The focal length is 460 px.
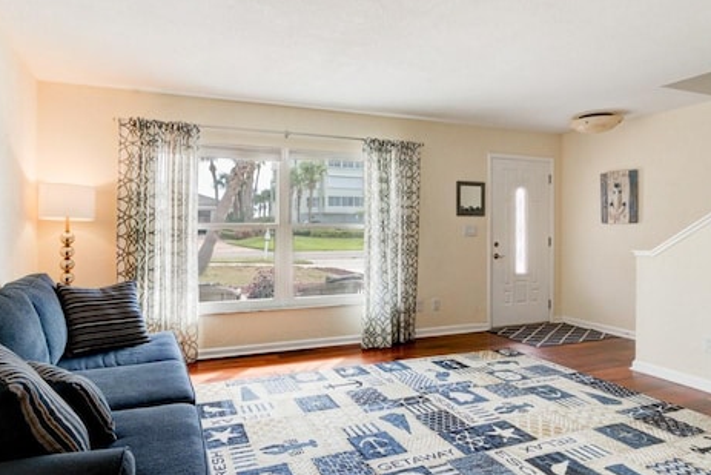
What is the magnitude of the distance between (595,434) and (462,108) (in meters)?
3.15

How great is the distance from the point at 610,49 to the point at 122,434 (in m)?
3.60

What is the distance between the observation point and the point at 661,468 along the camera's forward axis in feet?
8.14

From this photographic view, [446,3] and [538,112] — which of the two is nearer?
[446,3]

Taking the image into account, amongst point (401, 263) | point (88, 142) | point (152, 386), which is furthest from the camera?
point (401, 263)

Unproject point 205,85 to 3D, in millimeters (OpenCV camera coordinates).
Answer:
(-1292, -1305, 3863)

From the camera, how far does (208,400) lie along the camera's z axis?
3255 mm

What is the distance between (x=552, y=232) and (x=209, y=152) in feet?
14.4

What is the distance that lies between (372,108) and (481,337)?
109 inches

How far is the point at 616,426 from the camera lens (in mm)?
2968

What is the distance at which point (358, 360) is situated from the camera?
433cm

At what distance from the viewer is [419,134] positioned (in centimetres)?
518

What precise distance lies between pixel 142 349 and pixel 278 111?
8.57 ft

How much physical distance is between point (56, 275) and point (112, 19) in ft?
7.43

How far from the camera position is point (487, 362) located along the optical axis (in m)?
4.27

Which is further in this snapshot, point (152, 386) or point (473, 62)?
point (473, 62)

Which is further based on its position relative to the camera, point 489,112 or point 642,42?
point 489,112

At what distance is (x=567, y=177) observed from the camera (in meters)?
6.09

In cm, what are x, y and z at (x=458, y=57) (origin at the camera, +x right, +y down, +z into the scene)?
(73, -129, 331)

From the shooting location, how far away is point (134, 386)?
2.20 metres

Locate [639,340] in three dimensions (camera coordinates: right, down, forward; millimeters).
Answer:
(2433, 874, 4170)

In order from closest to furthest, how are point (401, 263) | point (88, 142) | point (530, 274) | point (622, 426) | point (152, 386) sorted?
1. point (152, 386)
2. point (622, 426)
3. point (88, 142)
4. point (401, 263)
5. point (530, 274)

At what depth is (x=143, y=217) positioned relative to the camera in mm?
3899
